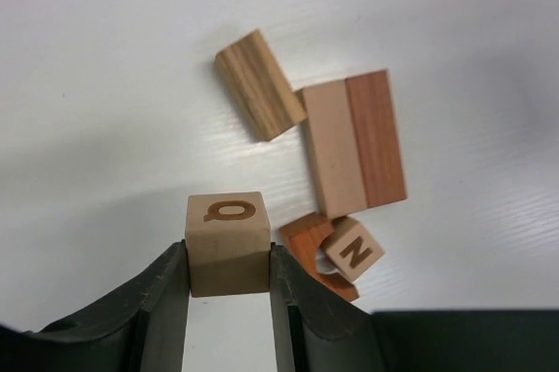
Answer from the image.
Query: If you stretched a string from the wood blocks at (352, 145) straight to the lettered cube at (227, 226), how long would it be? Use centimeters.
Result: 15.2 cm
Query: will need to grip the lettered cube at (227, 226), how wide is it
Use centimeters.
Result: 2.9 cm
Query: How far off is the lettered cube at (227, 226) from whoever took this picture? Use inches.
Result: 5.3 in
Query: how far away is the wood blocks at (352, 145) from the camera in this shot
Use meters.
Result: 0.258 m
